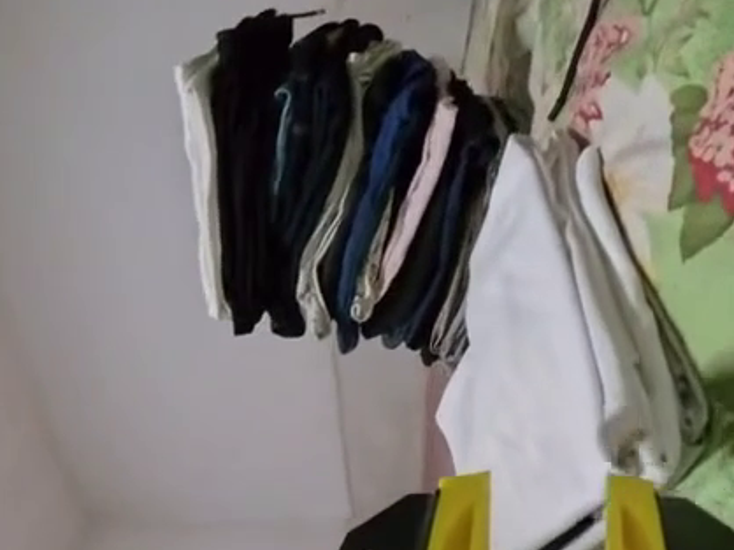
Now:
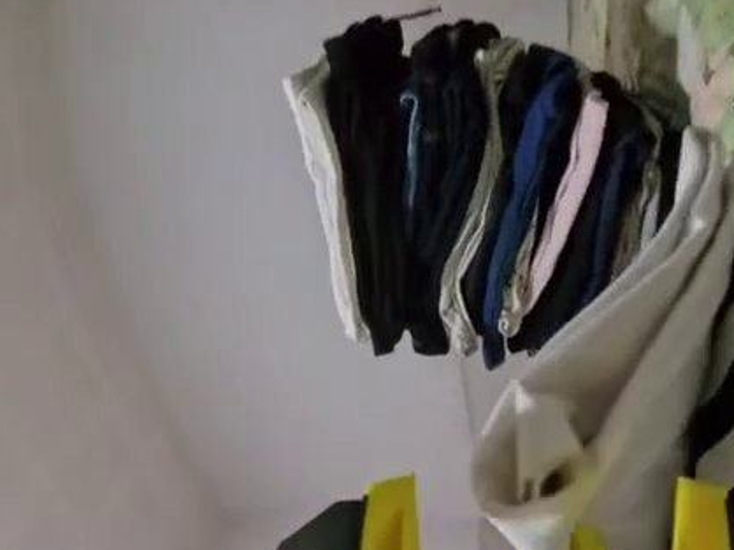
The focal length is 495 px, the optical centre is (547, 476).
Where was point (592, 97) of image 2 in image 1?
[445, 102]
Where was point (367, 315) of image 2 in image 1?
[230, 295]
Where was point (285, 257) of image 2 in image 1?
[165, 238]
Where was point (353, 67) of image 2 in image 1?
[238, 60]
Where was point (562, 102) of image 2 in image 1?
[416, 106]
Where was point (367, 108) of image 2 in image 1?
[244, 100]
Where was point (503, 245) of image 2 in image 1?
[357, 234]
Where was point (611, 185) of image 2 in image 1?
[457, 182]
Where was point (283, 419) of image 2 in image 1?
[153, 406]
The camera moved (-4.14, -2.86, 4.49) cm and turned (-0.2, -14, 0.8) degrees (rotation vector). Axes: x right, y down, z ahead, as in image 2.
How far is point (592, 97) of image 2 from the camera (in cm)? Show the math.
Match in image 1: (445, 102)
Lens distortion: too large to triangulate
Estimated depth ≈ 32.7 cm
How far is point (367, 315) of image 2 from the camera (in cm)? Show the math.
Match in image 1: (230, 295)
Lens distortion: too large to triangulate
Estimated depth ≈ 48.9 cm
